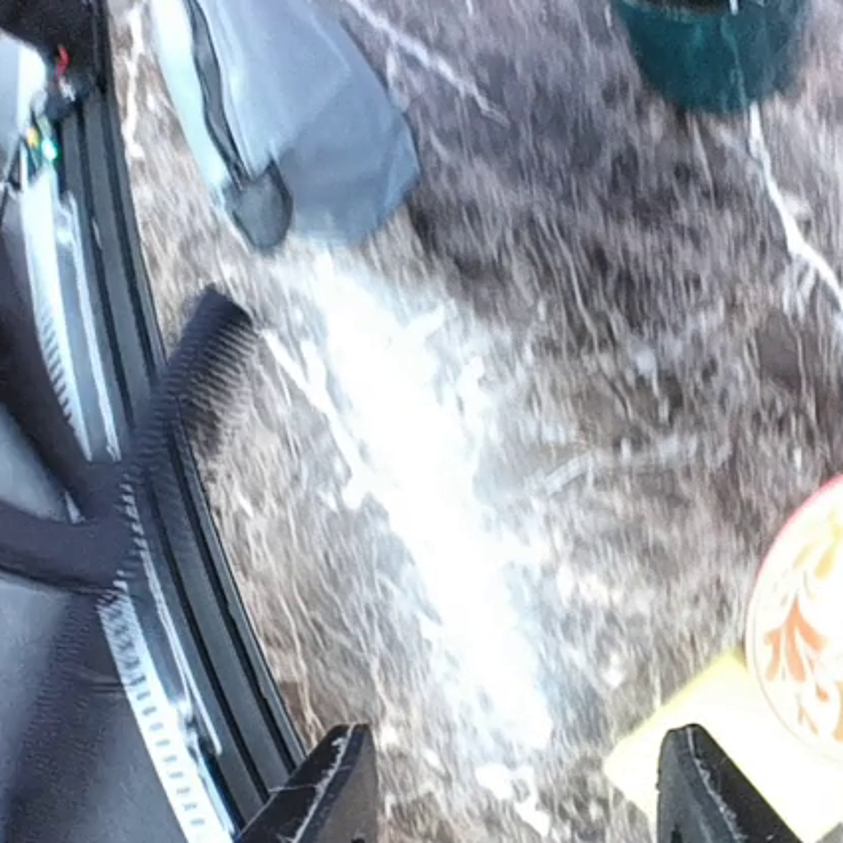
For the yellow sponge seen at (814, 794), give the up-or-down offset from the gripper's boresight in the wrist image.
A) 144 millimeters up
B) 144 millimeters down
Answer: B
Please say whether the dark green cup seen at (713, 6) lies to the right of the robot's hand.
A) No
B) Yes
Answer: B
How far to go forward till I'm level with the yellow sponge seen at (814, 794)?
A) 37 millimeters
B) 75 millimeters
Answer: B
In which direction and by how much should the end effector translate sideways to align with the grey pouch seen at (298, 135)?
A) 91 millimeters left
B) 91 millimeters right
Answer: A
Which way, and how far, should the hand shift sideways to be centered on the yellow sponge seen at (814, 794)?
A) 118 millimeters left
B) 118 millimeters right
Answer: B
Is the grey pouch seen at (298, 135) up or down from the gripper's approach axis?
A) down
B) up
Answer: B
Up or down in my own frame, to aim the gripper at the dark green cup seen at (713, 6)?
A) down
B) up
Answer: B
